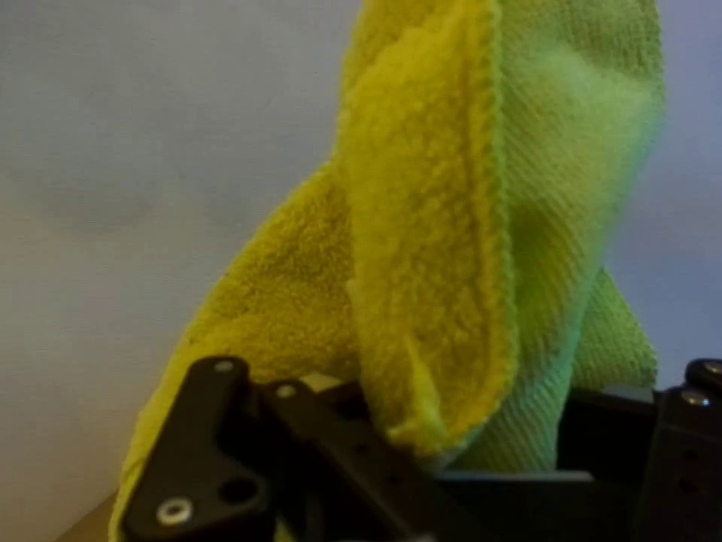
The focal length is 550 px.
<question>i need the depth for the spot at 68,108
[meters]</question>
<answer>0.421</answer>
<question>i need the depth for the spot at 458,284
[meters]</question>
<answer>0.116</answer>
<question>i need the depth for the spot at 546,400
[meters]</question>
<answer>0.120</answer>
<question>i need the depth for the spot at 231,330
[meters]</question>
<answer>0.148</answer>
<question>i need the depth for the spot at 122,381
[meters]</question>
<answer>0.429</answer>
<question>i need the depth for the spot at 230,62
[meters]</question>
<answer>0.437</answer>
